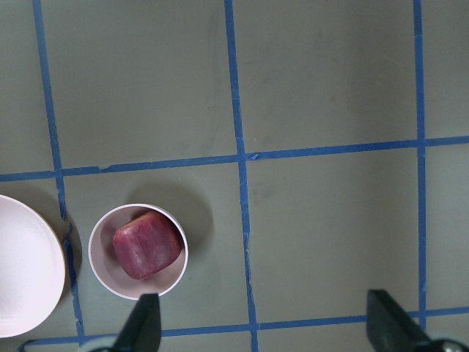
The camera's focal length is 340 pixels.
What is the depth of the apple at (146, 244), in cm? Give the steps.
Actual size: about 7.6 cm
Opposite edges: (118, 261), (176, 228)
Size in the image = sqrt((176 - 118)^2 + (261 - 228)^2) = 67 px
Distance from the camera = focal length * actual size / size in the image = 340 * 7.6 / 67 = 38.6 cm
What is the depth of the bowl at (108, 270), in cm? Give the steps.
Actual size: about 11.7 cm
Opposite edges: (89, 251), (187, 251)
Size in the image = 187 - 89 = 98 px
Distance from the camera = focal length * actual size / size in the image = 340 * 11.7 / 98 = 40.6 cm
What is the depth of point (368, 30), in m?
0.427
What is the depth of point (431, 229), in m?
0.456
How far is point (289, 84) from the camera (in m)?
0.435
